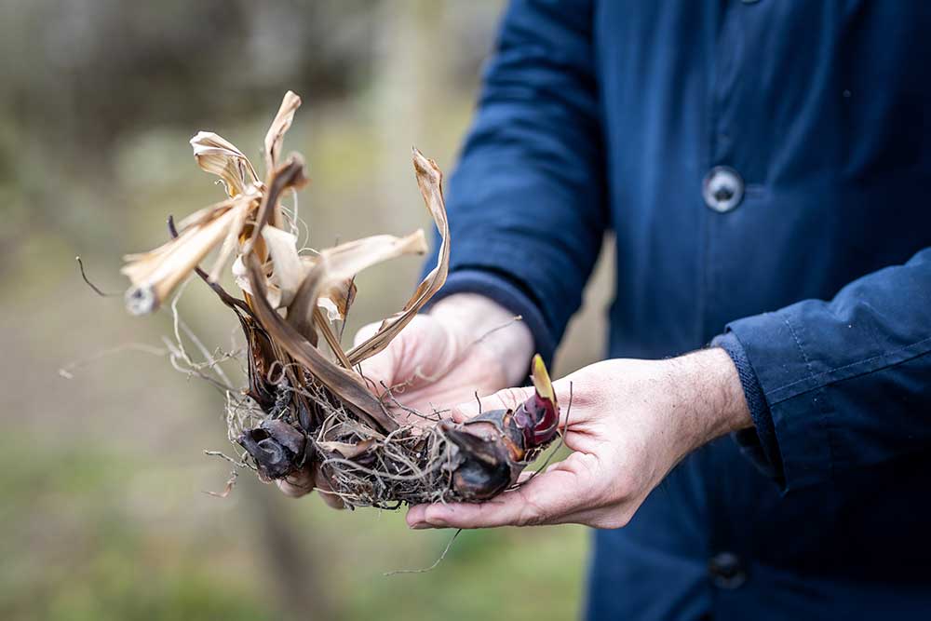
The jacket cuff at pixel (786, 412) lies at a distance from the dried leaf at pixel (431, 279) of about 20.1 centimeters.
The scene depth at the jacket cuff at pixel (786, 412) is 65.2 centimeters.
